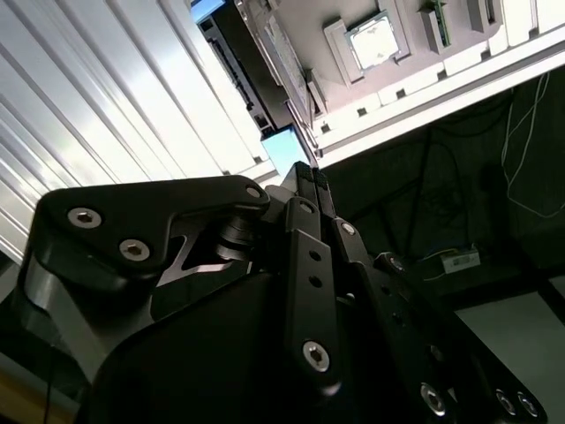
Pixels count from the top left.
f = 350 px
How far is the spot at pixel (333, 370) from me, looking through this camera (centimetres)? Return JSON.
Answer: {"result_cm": 6.4}
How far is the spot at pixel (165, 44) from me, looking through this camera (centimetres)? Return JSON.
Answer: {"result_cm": 31.8}
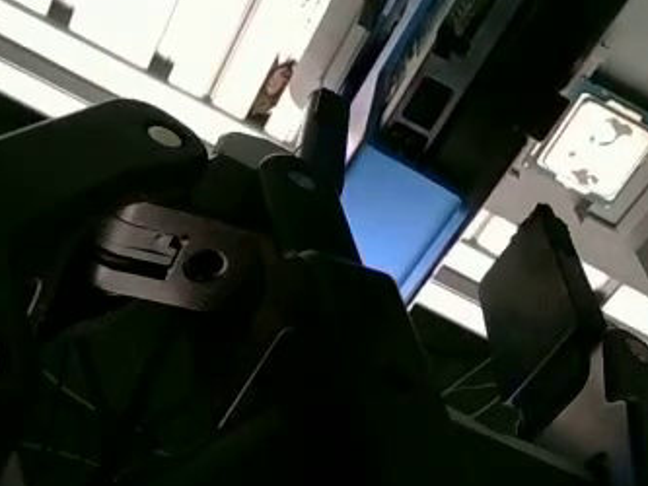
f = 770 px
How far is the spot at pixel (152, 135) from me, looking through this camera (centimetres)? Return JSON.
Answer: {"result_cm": 10.7}
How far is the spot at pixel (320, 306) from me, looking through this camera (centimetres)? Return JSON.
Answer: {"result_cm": 8.7}
